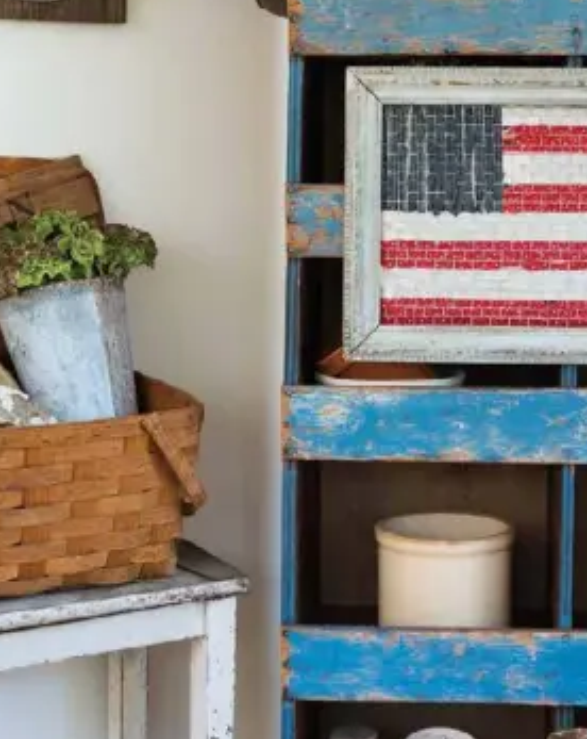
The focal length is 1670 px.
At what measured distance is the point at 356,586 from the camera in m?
2.54

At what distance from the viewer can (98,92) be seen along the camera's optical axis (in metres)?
2.45

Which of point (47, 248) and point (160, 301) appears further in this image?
point (160, 301)

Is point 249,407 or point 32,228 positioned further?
point 249,407

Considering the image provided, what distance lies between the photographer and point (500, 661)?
2.16 m

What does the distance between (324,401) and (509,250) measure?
1.01 feet

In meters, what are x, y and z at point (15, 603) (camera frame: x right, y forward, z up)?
(-0.33, 2.05, -0.28)

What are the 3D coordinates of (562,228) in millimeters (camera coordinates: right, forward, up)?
(346, 2125, 180)

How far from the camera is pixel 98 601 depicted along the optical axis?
82.0 inches

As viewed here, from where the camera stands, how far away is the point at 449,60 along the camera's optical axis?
2231 millimetres

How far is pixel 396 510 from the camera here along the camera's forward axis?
2531 mm

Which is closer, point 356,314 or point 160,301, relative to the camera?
point 356,314

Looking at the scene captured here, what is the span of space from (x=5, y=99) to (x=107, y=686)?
871mm

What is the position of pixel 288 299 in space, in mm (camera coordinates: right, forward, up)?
(-7, 2170, 91)

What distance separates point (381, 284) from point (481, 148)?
0.71 ft

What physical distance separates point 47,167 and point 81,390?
41cm

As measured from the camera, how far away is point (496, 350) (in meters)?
2.13

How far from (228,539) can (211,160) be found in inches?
23.0

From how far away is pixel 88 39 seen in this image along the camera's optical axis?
2438mm

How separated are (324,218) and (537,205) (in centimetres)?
27

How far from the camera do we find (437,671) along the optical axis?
2171 mm
